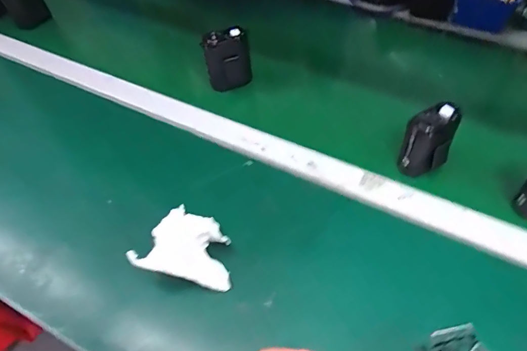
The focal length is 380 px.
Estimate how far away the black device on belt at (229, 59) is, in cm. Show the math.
Endpoints: (222, 30), (235, 88)
Actual span ≈ 9.1 cm
Span in pixels = sqrt((235 - 222)^2 + (88 - 30)^2) = 59 px
Depth = focal length * actual span / span in pixels = 380 * 9.1 / 59 = 58.6 cm
